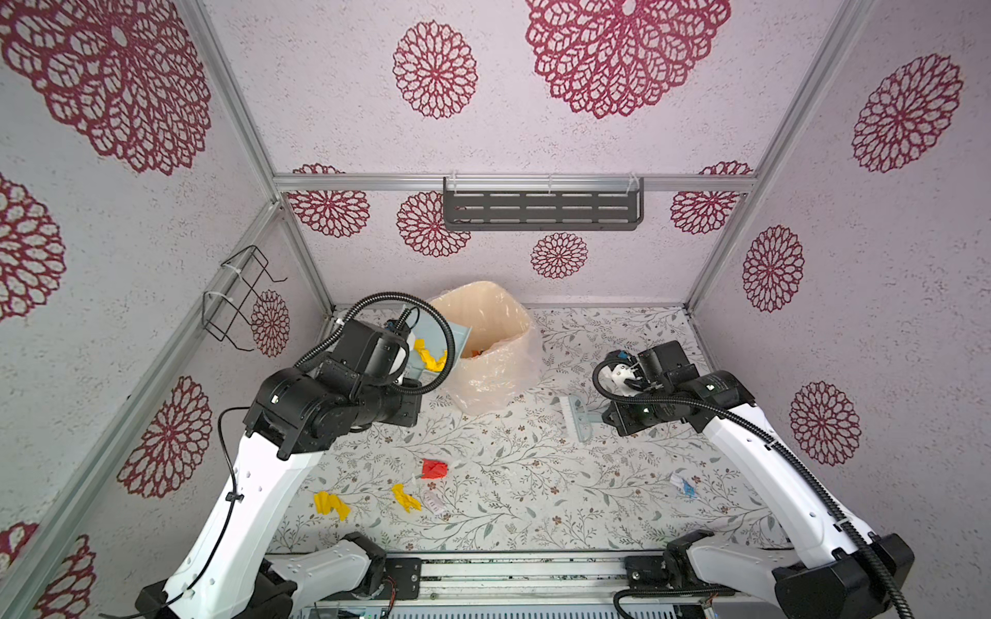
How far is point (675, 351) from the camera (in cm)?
59.2
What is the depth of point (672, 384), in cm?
57.2
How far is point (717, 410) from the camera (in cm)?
49.5
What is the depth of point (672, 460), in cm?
91.8
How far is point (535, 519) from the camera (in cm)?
83.8
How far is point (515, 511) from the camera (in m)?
0.842
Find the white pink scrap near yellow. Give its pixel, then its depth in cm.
(433, 501), 84.8 cm
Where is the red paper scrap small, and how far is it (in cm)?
(430, 469), 88.9 cm
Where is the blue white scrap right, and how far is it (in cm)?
(680, 482), 86.9 cm
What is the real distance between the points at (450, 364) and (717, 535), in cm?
73.5
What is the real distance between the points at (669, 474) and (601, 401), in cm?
23.3
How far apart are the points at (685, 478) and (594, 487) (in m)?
0.212
